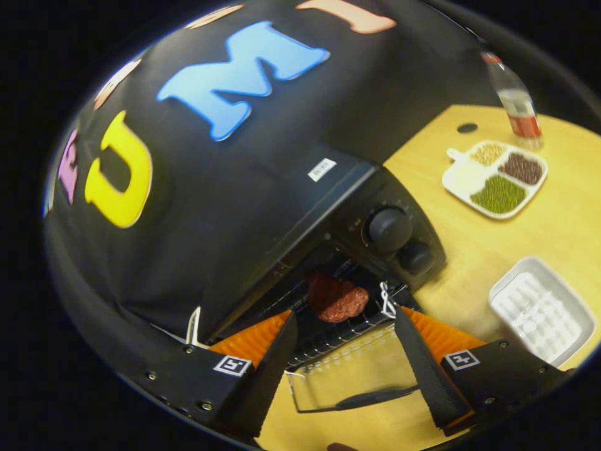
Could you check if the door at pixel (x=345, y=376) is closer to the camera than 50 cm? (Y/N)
Y

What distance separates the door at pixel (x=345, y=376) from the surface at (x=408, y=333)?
22.7 cm

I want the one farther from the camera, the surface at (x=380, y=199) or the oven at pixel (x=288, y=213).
The oven at pixel (x=288, y=213)

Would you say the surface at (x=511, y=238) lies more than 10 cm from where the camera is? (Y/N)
Y

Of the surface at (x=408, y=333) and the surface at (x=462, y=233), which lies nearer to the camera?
The surface at (x=408, y=333)

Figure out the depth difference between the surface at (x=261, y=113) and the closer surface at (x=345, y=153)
16.4 cm

